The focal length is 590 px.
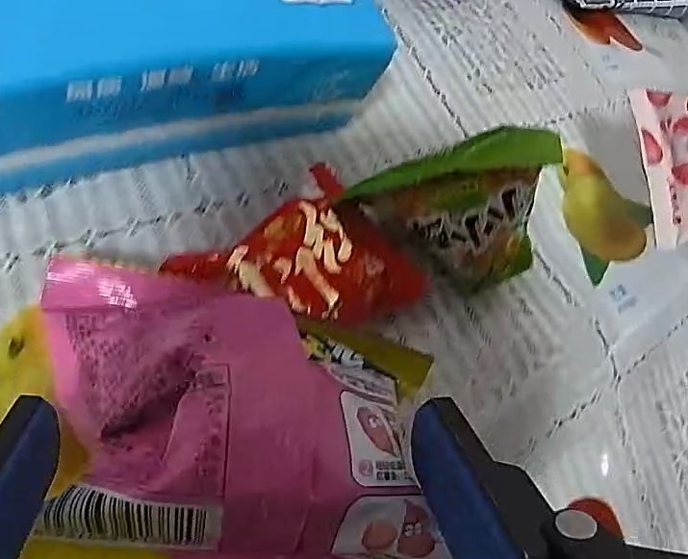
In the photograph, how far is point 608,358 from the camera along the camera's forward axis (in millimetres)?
227

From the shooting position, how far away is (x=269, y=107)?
0.617 feet

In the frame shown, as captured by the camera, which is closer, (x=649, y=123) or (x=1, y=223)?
(x=1, y=223)

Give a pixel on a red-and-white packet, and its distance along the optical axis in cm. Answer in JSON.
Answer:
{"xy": [679, 133], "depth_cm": 20.8}

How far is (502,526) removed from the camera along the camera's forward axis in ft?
0.258

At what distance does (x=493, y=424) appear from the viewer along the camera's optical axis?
0.195 meters

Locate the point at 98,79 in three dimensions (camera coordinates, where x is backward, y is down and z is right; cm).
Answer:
(-13.8, -5.2, -6.3)

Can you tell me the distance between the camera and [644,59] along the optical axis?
0.358 meters

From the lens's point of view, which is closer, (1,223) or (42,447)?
(42,447)

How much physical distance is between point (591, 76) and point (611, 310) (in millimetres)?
155

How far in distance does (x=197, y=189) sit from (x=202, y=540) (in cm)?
12.1

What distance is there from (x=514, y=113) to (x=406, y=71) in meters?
0.059

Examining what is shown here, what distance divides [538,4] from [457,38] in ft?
0.303

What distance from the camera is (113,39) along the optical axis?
0.138 meters

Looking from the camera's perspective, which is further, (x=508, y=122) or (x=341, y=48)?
(x=508, y=122)

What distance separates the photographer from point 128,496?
0.352 feet

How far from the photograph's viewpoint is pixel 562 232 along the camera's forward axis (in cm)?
25.0

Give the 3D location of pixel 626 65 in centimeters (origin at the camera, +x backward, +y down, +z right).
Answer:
(-34.0, -13.4, 19.2)

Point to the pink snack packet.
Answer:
(237,450)
